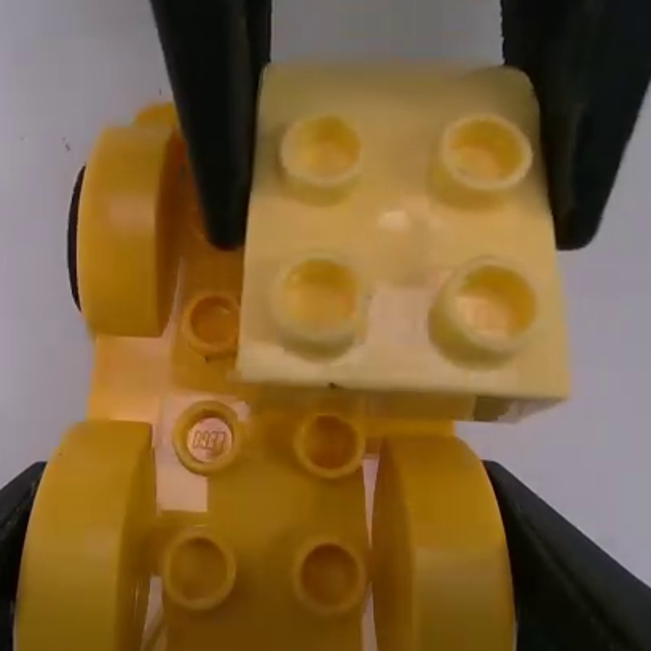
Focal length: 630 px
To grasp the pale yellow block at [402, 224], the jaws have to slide right.
